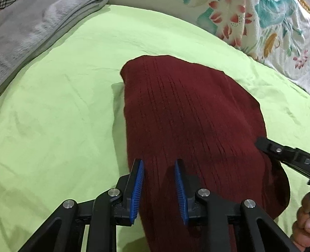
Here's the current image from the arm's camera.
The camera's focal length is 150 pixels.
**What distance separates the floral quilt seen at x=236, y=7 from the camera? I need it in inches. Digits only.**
13

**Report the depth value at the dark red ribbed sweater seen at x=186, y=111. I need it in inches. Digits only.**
6

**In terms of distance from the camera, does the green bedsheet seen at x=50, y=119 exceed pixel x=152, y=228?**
Yes

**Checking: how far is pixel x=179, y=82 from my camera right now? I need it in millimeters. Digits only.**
172

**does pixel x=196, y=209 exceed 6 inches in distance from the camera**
No

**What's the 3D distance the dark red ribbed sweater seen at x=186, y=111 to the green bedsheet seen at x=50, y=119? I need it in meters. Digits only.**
0.18

